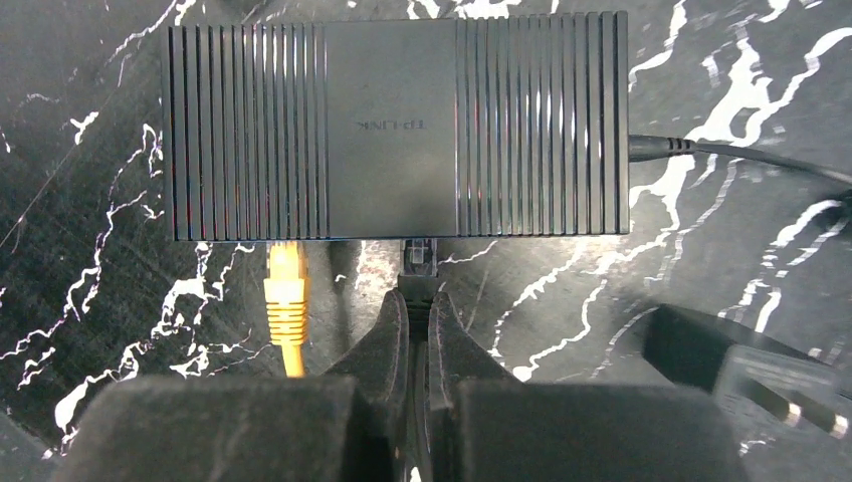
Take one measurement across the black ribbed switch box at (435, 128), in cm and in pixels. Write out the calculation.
Actual size ~ 13.3 cm
Opposite edges: (163, 138), (626, 122)
Size in the image = sqrt((626 - 163)**2 + (138 - 122)**2) = 463 px
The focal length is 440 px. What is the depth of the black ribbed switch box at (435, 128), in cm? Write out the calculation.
Distance from the camera = focal length * actual size / size in the image = 440 * 13.3 / 463 = 12.6 cm
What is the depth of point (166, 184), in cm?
12.8
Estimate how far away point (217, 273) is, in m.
0.188
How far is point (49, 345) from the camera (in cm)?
19.7
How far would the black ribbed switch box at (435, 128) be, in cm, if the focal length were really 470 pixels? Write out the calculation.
Distance from the camera = focal length * actual size / size in the image = 470 * 13.3 / 463 = 13.5 cm
